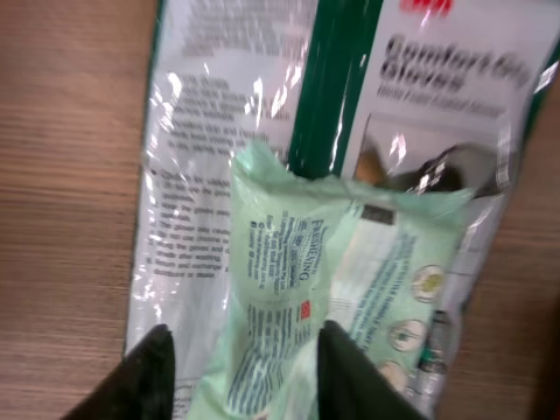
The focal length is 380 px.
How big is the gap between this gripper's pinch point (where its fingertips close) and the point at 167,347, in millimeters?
20

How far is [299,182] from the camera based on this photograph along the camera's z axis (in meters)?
0.138

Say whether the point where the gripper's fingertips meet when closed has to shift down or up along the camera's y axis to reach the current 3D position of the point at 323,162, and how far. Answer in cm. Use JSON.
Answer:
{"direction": "up", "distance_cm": 5.1}

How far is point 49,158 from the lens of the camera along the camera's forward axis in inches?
5.65

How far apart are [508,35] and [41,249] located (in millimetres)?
194

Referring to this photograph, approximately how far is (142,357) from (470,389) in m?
0.146

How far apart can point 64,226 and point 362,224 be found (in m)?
0.119

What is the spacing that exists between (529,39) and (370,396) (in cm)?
13.6

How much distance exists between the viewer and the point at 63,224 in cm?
14.8

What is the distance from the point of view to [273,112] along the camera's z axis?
13.2 cm

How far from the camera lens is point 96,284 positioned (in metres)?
0.153

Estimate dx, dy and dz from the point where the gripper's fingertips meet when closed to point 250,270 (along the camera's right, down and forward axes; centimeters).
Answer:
(-0.2, -1.2, 4.2)

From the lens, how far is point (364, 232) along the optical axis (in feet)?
0.469

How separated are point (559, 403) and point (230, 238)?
0.152 meters

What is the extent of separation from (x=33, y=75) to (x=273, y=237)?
0.369 ft

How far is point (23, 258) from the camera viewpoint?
150 mm

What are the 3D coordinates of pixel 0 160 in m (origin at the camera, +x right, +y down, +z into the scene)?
(-0.113, -0.020, 0.143)

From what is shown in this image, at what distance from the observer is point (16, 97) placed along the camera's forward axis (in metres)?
0.140

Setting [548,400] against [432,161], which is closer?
[432,161]

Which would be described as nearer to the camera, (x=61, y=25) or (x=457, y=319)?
(x=61, y=25)

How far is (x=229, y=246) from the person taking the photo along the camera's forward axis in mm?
144

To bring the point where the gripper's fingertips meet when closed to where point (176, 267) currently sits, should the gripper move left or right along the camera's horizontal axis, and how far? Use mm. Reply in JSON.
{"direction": "left", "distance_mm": 33}

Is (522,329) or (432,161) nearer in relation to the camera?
(432,161)

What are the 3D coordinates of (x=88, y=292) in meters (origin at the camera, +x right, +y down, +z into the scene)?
(-0.081, 0.035, 0.153)

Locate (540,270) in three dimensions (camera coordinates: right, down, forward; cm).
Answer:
(10.1, 2.3, 15.6)
